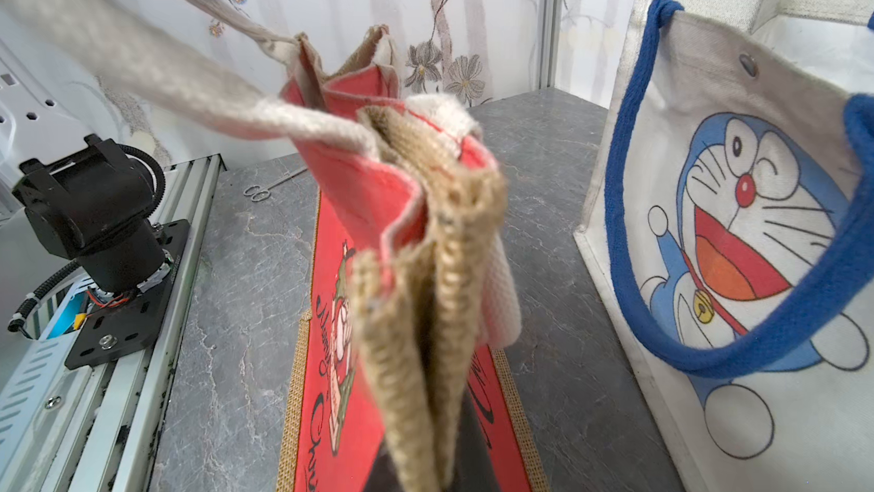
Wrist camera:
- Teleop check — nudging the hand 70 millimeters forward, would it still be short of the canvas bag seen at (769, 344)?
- No
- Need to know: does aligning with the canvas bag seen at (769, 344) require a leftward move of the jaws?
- No
